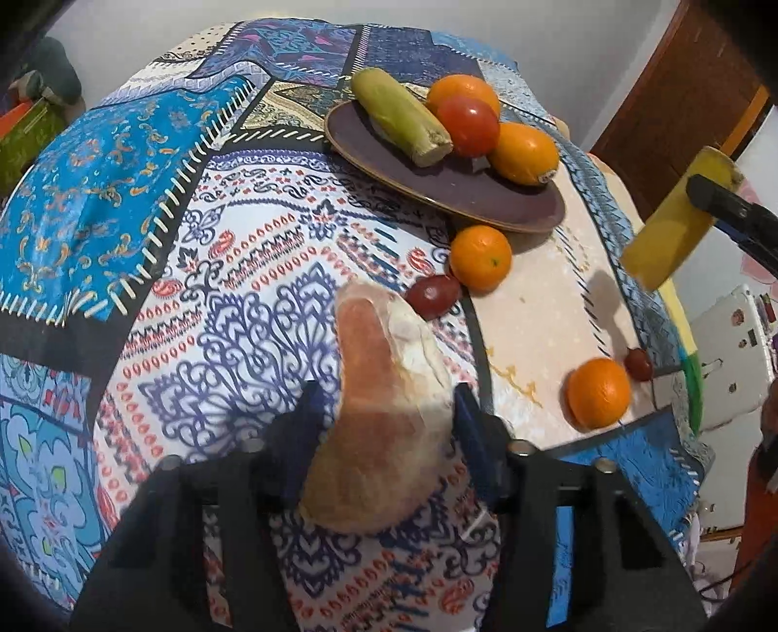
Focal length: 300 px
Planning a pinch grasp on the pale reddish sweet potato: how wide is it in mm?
It's about 42 mm across.
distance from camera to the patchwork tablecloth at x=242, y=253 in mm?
Somewhere near 133 mm.
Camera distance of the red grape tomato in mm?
Approximately 133 mm.
